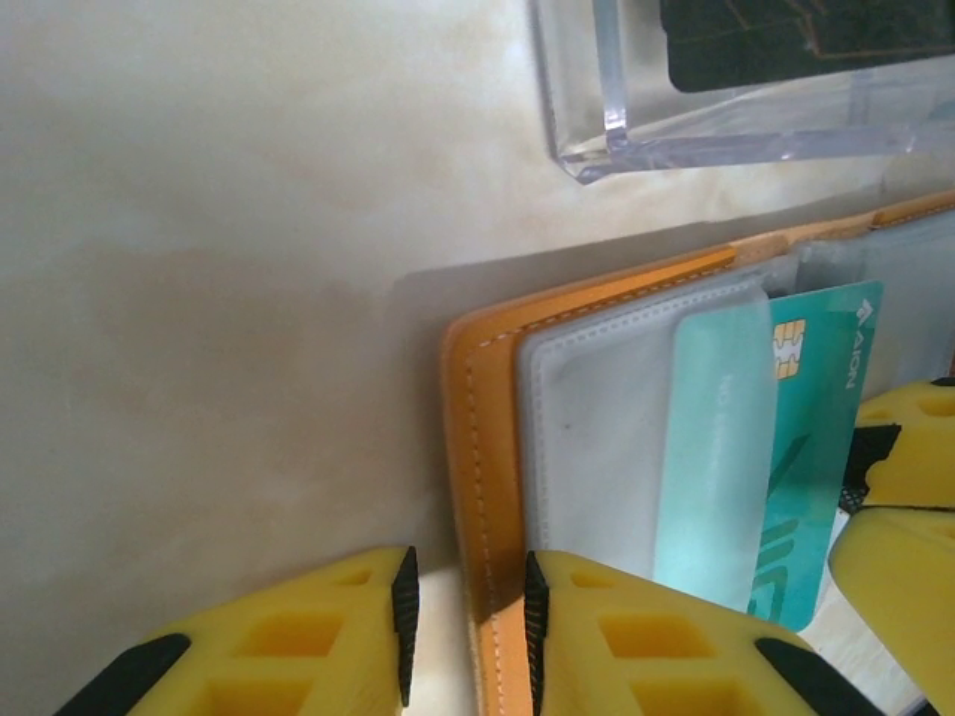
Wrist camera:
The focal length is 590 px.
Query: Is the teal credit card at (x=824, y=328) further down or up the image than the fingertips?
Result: up
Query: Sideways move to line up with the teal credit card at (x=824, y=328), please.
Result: right 0.065 m
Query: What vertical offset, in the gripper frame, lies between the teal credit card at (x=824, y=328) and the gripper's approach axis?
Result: up 0.030 m
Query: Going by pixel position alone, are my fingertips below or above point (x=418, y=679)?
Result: above
